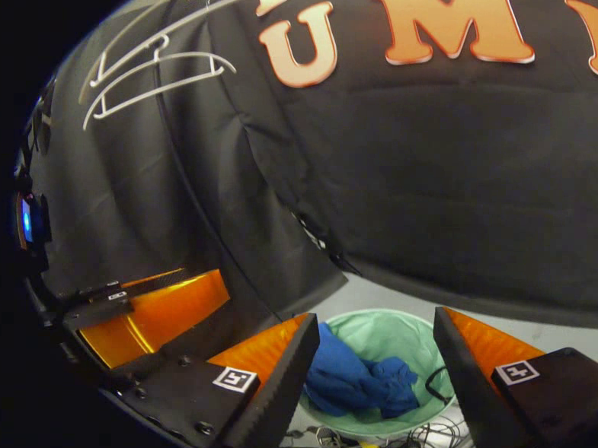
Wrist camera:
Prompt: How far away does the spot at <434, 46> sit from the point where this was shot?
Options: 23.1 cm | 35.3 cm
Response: 35.3 cm

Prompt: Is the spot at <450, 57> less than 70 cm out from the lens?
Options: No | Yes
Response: Yes

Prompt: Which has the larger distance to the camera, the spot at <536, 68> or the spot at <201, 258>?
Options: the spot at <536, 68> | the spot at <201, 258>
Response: the spot at <201, 258>

